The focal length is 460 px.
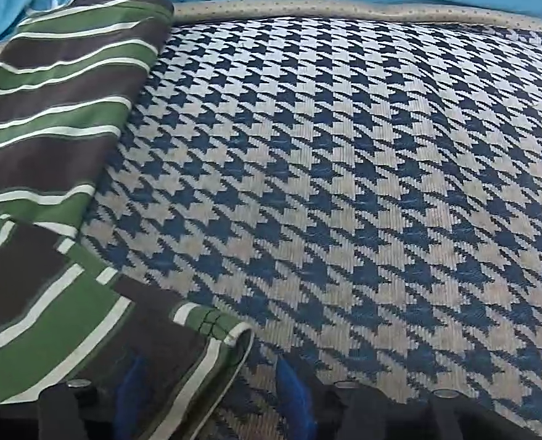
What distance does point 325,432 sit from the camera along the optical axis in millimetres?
84

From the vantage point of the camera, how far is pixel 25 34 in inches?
13.87

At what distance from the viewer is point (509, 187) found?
22.4cm

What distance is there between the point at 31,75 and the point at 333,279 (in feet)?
0.967

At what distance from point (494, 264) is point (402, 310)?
0.173 feet

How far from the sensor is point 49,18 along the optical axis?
14.38 inches

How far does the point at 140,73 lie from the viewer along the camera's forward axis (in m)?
0.306

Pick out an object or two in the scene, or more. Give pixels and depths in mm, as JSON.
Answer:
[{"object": "blue-and-cream houndstooth bed", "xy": [422, 173], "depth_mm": 233}, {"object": "striped shirt", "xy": [58, 148], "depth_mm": 250}]

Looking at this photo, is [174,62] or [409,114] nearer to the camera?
[409,114]

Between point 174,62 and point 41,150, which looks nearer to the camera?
point 41,150

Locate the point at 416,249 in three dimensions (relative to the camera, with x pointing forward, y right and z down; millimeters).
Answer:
(200, 66, 13)

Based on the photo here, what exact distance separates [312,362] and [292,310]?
0.025 meters

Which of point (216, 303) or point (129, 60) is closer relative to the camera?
point (216, 303)

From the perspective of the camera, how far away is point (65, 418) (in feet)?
0.234

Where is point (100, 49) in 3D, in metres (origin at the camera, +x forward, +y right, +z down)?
(0.328, -0.130, -0.137)

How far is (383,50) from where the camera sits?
1.069ft

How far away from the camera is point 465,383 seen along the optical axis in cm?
15.3

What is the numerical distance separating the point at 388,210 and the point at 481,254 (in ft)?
0.164
